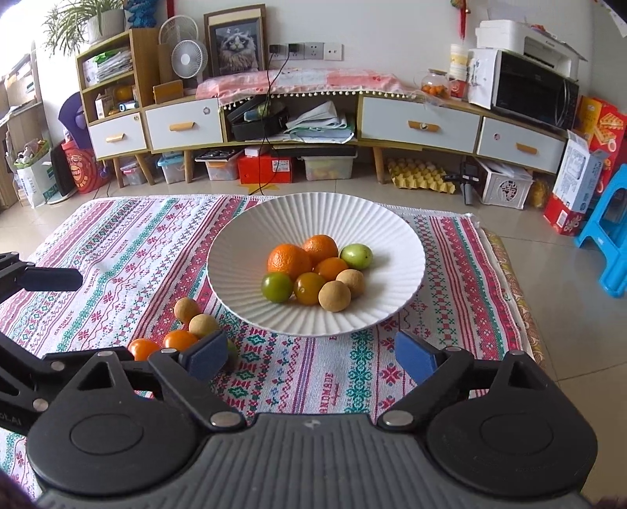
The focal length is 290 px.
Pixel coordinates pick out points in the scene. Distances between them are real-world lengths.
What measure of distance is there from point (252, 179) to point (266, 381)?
109.9 centimetres

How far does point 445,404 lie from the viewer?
0.212 feet

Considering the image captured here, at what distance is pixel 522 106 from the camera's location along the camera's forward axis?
2.579 ft

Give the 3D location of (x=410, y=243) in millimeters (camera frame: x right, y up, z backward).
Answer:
(101, 23, -287)

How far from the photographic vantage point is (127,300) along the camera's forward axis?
276 millimetres

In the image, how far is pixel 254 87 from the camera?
94.5cm

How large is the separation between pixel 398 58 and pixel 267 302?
128.4cm

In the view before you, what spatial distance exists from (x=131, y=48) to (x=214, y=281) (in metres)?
1.269

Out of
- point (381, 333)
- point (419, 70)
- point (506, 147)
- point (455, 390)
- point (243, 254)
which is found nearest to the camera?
point (455, 390)

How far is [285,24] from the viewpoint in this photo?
3.155 ft

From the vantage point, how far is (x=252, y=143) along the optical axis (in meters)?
1.086

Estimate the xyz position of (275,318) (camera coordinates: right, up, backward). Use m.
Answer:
(-0.028, -0.042, -0.229)

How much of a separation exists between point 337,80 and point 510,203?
0.909 m

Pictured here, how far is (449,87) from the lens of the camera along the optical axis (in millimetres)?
990

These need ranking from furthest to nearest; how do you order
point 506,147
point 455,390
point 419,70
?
1. point 419,70
2. point 506,147
3. point 455,390

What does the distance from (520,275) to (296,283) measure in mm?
878

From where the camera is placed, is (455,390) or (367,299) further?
(367,299)

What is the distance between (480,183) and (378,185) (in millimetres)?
465

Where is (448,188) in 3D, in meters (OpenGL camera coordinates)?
(0.597, 0.338, -1.140)

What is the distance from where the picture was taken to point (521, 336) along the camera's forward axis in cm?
22.6

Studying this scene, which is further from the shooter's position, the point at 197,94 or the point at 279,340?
the point at 197,94

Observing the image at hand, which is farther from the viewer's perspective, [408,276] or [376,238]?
[376,238]

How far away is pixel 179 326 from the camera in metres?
0.261
